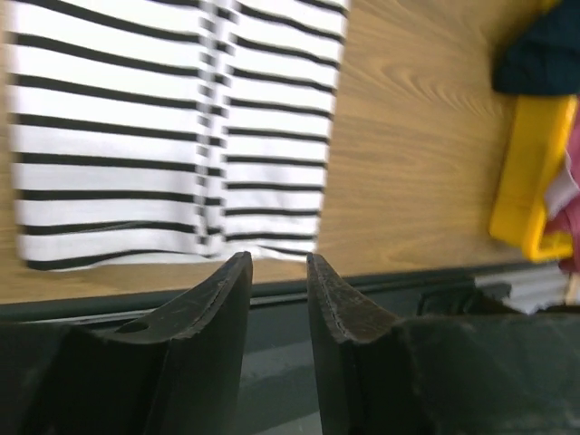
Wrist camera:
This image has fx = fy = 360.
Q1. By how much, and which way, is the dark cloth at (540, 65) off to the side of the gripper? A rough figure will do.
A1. Right 10 in

